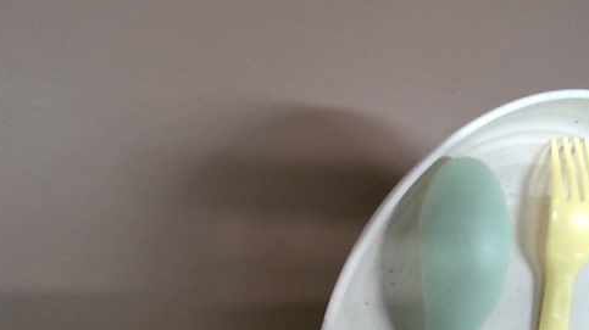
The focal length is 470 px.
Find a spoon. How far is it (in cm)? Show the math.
Position in the image: (464, 214)
Edge pixels: (423, 291), (499, 293)
Apparent span = sqrt((499 - 423)^2 + (293 - 291)^2) = 76 px
Real span ≈ 2.6 cm
Distance = focal length * real span / apparent span = 470 * 2.6 / 76 = 16.1 cm
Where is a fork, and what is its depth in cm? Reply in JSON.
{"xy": [576, 227], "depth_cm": 17.4}
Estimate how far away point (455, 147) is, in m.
0.154
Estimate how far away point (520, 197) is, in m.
0.173
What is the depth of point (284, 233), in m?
0.254
